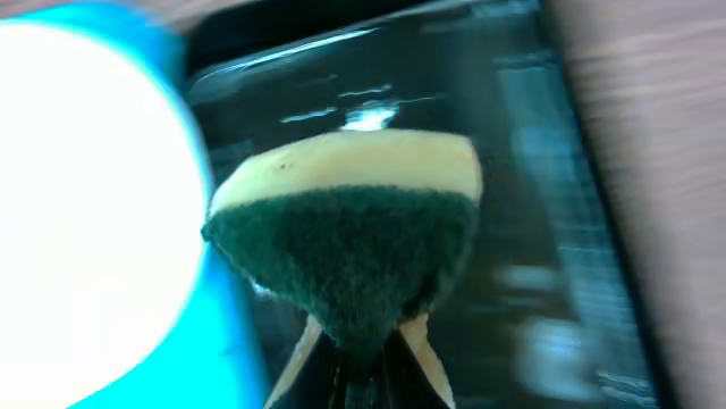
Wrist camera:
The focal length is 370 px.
**From the camera, how far is the spot at (530,378) (centimetres)? Round it. Digits only.**
20

**distance from the spot at (509,124) to the spot at (414,32) (centimetres)? Round it. Digits only.**
7

**What's the distance from my viewpoint to the spot at (607,289) (centimetres)? Round it. Digits only.**
20

**Find the depth of the spot at (509,124). In centimetres, please. Round it. Digits only.**
20

**How far back from the lens is the spot at (381,83) (centimetres)? Round it. Digits only.**
20

**is the spot at (177,299) closer than 9 cm to the camera**
No

